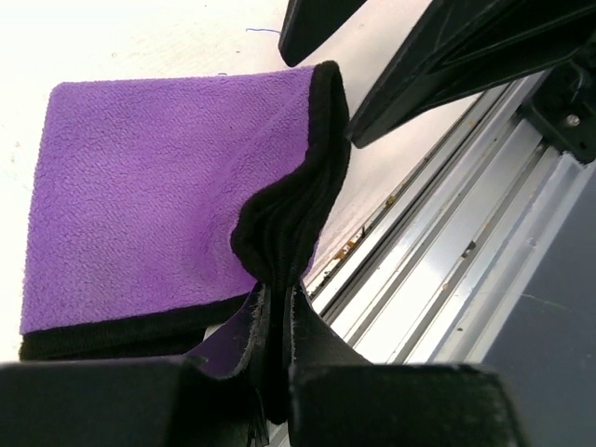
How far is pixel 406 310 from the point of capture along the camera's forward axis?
218 mm

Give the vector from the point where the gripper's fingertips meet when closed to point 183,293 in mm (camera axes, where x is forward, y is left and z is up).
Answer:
(9, 44, -5)

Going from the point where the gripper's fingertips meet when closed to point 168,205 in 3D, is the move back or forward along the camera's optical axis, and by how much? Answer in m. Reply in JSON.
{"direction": "forward", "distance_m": 0.023}

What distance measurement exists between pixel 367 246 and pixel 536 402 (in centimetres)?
14.6

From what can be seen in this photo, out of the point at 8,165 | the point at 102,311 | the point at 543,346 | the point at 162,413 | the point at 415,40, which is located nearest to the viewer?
the point at 162,413

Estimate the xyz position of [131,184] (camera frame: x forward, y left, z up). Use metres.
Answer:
(0.169, 0.081, 0.020)

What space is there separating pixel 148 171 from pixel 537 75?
305 mm

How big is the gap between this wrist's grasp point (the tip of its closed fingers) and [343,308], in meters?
0.072

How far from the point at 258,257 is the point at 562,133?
270mm

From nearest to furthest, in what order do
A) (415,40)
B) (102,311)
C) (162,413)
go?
1. (162,413)
2. (415,40)
3. (102,311)

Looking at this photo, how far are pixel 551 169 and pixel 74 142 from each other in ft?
1.032

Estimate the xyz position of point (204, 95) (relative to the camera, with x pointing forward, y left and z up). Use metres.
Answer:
(0.190, 0.052, 0.069)

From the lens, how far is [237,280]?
16.2 centimetres

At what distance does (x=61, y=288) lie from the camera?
0.474 ft

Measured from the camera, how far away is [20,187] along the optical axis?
178 mm

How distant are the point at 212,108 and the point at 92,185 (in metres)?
0.070

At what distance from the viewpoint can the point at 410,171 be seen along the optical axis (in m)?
0.243

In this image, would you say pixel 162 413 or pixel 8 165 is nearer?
pixel 162 413

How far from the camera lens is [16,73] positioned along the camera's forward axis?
18.9 cm

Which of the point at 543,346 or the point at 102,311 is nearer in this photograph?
the point at 102,311

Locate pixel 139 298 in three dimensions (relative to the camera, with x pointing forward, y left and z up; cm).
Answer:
(15.2, 6.9, -3.0)

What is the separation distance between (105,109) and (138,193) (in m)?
0.047

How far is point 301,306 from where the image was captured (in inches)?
4.33

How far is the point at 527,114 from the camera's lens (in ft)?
0.909

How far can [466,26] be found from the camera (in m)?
0.092

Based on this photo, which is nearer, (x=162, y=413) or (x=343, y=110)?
(x=162, y=413)

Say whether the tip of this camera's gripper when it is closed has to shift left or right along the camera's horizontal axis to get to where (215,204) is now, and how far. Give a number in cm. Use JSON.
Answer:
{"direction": "left", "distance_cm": 3.4}
